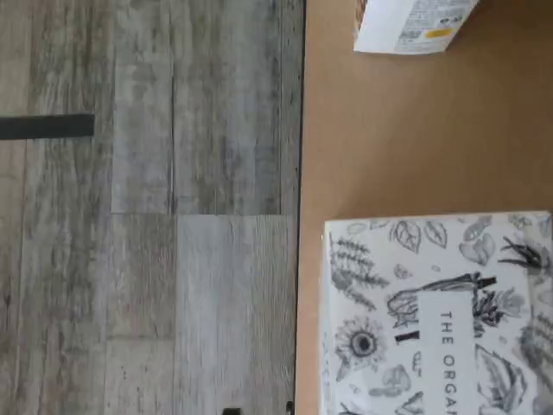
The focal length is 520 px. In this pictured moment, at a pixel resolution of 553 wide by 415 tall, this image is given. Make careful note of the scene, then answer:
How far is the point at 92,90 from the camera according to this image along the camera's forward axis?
42.1 centimetres

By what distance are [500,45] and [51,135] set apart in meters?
0.338

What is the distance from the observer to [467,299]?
0.470 feet

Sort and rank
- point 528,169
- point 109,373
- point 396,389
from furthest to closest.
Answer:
point 109,373
point 528,169
point 396,389

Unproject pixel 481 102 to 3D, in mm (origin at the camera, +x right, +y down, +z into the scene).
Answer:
(125, -72, 332)

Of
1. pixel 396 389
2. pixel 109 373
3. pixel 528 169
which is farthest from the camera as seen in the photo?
pixel 109 373

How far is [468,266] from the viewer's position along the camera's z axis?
0.145m

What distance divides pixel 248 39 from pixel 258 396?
0.918 feet

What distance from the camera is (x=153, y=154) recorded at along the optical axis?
1.362 feet

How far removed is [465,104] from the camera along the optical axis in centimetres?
33.2

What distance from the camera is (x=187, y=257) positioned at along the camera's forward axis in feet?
1.341

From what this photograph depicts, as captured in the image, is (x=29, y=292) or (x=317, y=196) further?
(x=29, y=292)

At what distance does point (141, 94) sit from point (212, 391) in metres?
0.239

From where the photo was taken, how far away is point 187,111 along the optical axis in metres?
0.417

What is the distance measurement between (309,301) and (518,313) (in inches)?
7.65

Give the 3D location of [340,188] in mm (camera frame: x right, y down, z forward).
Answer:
(37, -19, 333)

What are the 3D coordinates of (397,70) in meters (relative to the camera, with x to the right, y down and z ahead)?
(0.073, -0.094, 0.335)

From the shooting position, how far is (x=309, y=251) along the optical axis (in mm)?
332

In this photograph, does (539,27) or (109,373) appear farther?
(109,373)

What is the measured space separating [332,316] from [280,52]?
31.2 cm

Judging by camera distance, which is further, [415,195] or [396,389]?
[415,195]

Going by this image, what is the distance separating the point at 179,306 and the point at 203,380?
60 mm

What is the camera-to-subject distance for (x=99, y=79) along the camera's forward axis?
421 mm
